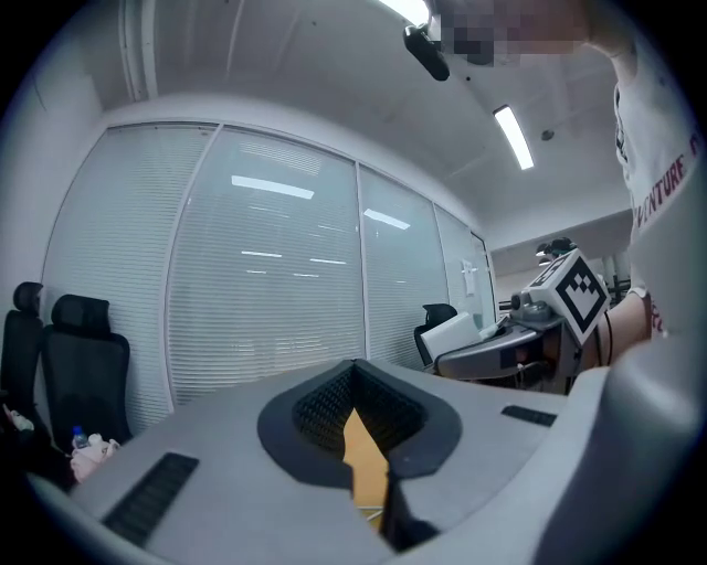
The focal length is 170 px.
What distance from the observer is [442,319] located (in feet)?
3.510

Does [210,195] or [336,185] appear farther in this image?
[336,185]

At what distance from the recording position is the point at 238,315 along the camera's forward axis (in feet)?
2.235

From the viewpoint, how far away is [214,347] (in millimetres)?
598

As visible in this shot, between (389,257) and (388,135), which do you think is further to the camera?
(388,135)

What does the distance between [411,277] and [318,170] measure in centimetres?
108.9

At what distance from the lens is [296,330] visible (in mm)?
812

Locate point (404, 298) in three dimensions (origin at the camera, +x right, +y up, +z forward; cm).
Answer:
(39.5, -14.4, 124.1)

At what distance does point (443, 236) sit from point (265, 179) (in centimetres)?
184.7

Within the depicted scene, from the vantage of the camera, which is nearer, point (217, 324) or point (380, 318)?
point (217, 324)

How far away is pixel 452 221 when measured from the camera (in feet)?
6.683

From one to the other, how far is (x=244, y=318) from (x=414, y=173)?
221.5 cm

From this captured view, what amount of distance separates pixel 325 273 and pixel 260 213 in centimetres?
49.7

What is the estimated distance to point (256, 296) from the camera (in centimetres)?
74.2

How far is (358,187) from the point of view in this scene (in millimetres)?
1202

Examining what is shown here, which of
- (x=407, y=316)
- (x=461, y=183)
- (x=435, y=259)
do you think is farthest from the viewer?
(x=461, y=183)

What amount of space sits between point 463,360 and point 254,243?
924mm

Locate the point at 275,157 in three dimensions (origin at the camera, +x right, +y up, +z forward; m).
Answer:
(-0.515, 0.815, 0.899)

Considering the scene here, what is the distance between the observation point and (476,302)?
2046 millimetres

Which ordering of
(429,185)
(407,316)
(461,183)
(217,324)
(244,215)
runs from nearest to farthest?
1. (217,324)
2. (244,215)
3. (407,316)
4. (429,185)
5. (461,183)

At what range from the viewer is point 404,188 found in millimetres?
1558

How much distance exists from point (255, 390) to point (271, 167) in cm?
121.4

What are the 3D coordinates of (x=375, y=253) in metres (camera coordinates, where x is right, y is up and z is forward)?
(0.154, 0.189, 1.164)
